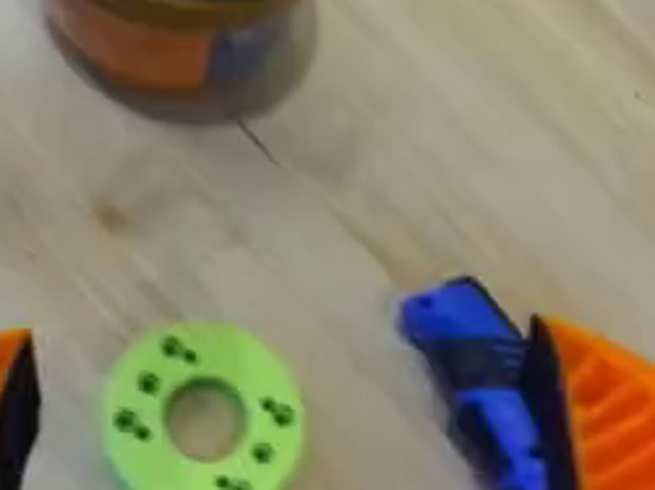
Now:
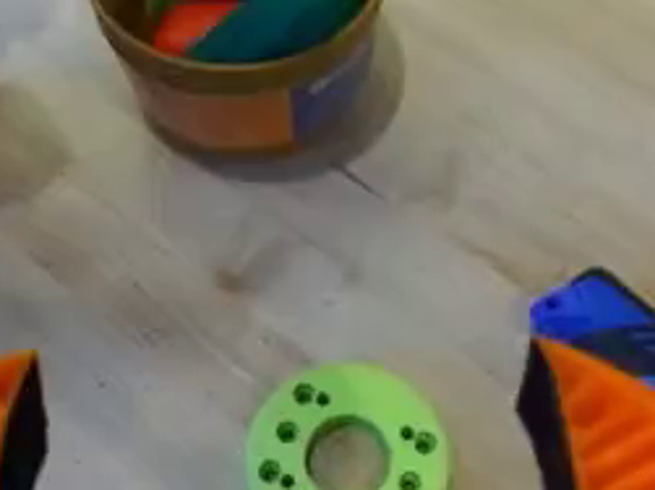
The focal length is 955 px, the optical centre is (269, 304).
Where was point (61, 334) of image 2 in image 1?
out of view
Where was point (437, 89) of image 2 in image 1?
[348, 67]
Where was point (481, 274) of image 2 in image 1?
[360, 259]
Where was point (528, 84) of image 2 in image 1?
[434, 82]
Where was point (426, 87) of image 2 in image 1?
[338, 62]
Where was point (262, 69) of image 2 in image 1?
[198, 8]
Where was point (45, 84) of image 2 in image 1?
out of view
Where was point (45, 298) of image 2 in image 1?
out of view
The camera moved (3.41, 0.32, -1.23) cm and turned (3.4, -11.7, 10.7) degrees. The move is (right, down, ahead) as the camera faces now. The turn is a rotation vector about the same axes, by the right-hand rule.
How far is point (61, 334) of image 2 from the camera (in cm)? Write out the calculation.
In image 1: out of view, so can't triangulate
Depth ≈ 47.1 cm
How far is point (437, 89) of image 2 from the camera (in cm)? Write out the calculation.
In image 1: (348, 67)
Lens distortion: small
Without the rotation = (348, 67) rotated by (-3.4, 11.7, -10.7) degrees = (505, 90)
Disparity in x = 505 − 437 = 68 px
Pixels from centre = 505 − 269 = 236 px
Depth = (focal length × move right − pixels from centre × move ahead) ÷ disparity = (955 × 3.41 − 236 × (-1.23)) ÷ 68 = (3256.55 − (-290.28)) ÷ 68 = 3546.83 ÷ 68 = 52.2 cm
